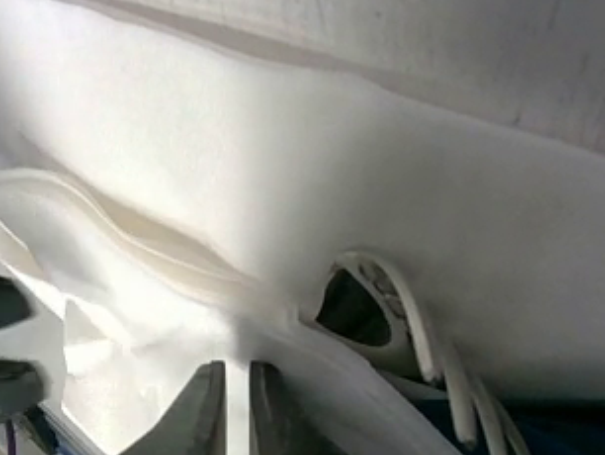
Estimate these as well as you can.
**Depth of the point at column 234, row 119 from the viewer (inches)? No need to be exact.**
The depth is 4 inches.

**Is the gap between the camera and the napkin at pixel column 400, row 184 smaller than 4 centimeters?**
No.

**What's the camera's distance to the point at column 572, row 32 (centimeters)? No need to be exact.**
The depth is 7 centimeters.

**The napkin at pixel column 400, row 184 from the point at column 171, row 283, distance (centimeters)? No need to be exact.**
About 7 centimeters, straight-line.

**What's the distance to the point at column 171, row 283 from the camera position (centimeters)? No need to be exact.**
That's 15 centimeters.

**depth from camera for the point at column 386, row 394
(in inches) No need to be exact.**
Approximately 5 inches.

